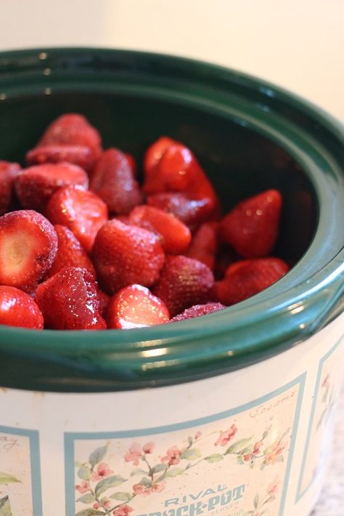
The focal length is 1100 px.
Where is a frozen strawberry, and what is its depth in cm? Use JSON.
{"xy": [126, 256], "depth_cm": 47.5}
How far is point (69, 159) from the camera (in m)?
0.55
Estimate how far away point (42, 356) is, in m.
0.37
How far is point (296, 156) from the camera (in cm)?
50.8
